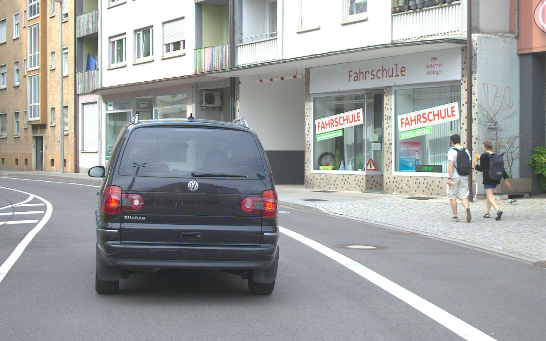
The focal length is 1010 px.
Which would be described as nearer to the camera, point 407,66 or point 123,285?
point 123,285

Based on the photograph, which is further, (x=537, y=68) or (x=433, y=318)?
(x=537, y=68)

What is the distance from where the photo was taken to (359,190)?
28.2 meters

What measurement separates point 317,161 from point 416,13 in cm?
628

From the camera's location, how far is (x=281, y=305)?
9234 millimetres

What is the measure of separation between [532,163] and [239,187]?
1777 cm

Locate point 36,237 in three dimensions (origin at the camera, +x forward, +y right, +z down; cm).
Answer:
(1460, -342, 97)

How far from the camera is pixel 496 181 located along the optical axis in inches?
789

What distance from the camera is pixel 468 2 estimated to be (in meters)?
25.1

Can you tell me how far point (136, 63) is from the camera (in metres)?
44.5

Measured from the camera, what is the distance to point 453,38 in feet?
80.1

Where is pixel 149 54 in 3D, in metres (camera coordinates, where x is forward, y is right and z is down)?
(43.60, -5.36, -5.00)

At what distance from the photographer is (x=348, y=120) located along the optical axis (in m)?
30.0

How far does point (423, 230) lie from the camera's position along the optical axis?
18.5 m

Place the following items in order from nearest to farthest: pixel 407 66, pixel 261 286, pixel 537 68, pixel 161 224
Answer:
1. pixel 161 224
2. pixel 261 286
3. pixel 537 68
4. pixel 407 66

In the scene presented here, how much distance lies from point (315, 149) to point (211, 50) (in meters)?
8.17

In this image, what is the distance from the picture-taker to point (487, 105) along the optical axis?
24548 millimetres

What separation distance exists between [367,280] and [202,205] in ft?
10.3

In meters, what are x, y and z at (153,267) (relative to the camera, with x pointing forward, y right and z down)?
(8.66, -1.03, 0.83)

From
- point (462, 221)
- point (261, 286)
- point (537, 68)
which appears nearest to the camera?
point (261, 286)

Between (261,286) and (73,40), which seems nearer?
(261,286)

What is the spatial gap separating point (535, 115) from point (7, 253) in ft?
52.4

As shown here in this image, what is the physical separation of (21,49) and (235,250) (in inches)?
2133
